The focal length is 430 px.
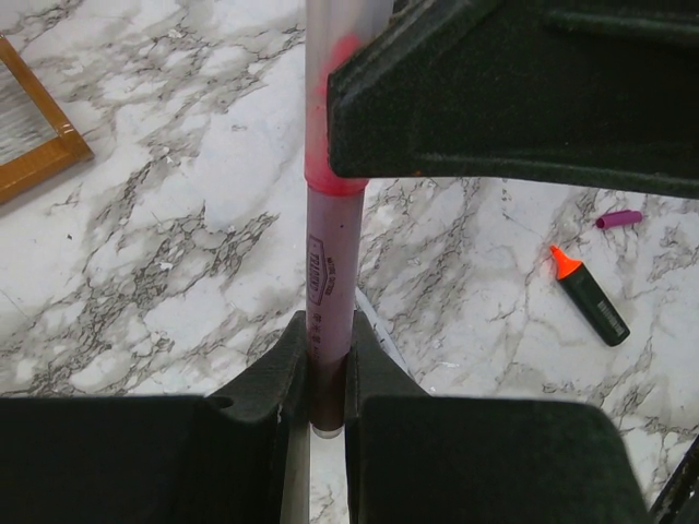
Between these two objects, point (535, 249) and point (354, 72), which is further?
point (535, 249)

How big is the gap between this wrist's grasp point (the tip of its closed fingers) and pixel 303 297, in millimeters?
184

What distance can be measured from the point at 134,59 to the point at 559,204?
39.1cm

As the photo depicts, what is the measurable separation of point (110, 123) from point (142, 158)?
0.039 m

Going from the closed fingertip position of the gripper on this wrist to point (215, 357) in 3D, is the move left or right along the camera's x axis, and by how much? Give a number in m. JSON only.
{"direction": "left", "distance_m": 0.092}

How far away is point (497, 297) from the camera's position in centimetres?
36.0

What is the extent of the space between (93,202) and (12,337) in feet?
0.354

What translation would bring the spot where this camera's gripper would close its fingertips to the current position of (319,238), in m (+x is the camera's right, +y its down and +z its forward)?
(0.000, -0.025, -0.062)

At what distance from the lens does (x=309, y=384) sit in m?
0.086

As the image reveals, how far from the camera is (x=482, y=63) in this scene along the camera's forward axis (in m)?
0.069

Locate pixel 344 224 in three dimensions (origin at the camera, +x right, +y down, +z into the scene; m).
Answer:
(-0.002, -0.009, 0.085)

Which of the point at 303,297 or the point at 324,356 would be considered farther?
the point at 303,297

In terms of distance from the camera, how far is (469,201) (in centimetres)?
37.6

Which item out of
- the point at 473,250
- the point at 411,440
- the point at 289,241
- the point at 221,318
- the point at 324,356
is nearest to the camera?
the point at 411,440

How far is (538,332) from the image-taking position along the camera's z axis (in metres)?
0.359

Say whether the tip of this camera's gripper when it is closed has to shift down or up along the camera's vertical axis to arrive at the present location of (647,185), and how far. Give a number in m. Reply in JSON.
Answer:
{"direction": "up", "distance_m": 0.034}

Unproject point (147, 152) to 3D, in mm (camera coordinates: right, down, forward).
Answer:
(-162, -91, 335)

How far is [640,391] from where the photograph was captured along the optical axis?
1.191 ft

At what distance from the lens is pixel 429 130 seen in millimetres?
73

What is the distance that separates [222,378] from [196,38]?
11.28 inches

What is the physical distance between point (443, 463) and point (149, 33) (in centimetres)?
43.1

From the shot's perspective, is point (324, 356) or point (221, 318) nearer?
point (324, 356)

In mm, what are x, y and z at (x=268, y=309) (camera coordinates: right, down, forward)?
(-64, 32, 323)

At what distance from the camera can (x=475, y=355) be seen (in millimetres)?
344

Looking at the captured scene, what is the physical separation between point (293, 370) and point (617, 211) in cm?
41.4

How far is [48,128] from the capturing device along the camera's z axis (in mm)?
323

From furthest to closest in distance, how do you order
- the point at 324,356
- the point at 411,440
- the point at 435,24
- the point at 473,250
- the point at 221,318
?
the point at 473,250 → the point at 221,318 → the point at 324,356 → the point at 435,24 → the point at 411,440
